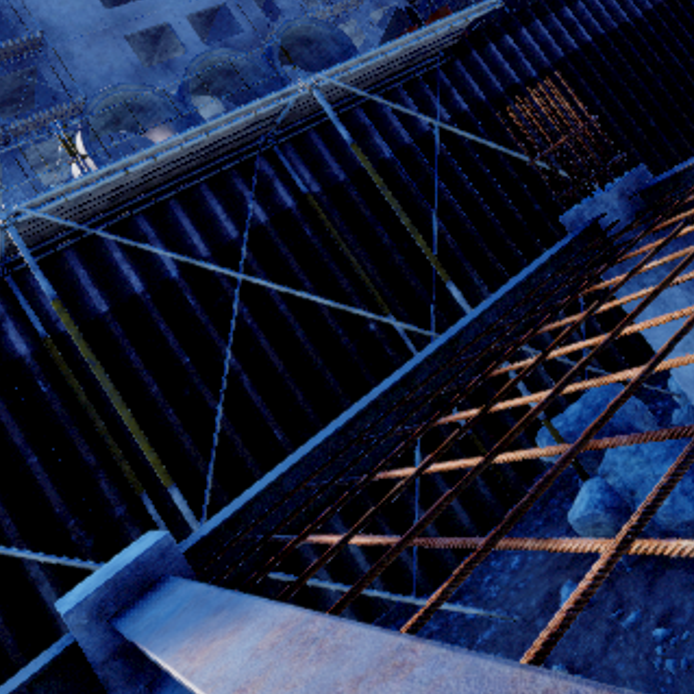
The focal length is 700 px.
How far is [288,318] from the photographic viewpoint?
9244 mm

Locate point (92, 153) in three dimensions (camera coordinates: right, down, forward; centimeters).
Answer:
(-342, -262, 884)

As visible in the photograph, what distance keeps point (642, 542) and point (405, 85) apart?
35.5 feet

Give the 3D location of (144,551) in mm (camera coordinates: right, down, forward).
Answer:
(-1042, 1006, 3705)

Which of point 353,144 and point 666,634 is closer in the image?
point 666,634

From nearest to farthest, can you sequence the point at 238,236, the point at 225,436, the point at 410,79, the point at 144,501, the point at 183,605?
the point at 183,605
the point at 144,501
the point at 225,436
the point at 238,236
the point at 410,79

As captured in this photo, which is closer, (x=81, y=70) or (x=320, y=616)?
(x=320, y=616)

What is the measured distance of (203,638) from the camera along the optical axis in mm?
2379

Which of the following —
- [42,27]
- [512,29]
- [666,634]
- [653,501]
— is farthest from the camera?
[42,27]

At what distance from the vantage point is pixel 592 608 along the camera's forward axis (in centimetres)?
727

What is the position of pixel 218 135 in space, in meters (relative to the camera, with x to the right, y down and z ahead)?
(-1.62, -2.67, 8.34)

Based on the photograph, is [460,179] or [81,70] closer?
[460,179]

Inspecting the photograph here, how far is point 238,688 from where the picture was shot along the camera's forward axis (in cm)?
186

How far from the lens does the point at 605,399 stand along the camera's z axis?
9.03 m

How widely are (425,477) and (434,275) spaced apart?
112 inches

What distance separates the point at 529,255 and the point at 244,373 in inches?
212

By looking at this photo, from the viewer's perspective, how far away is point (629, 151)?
13.1 meters

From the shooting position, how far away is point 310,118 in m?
9.97

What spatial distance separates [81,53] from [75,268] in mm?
31246

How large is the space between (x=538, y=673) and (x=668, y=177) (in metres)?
5.29

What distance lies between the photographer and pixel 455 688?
1295mm

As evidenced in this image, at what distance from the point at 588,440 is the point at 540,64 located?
12299 mm

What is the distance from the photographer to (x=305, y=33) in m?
11.5
